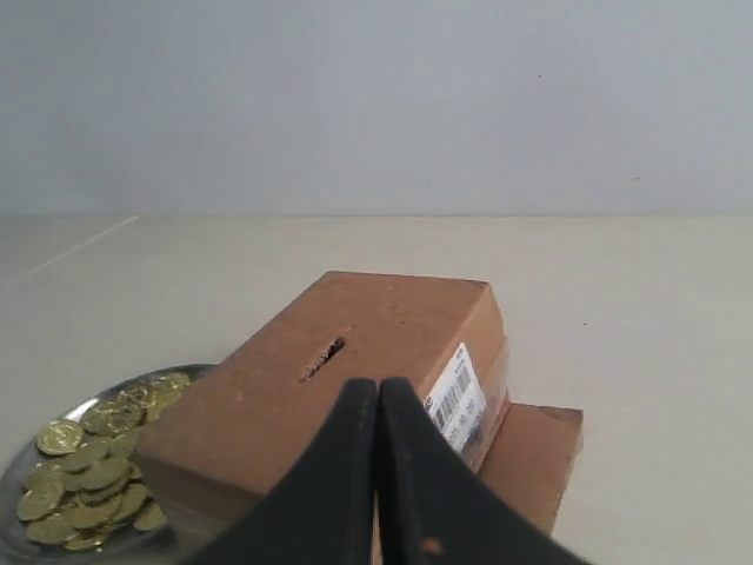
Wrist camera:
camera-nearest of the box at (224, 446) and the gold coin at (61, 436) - the box
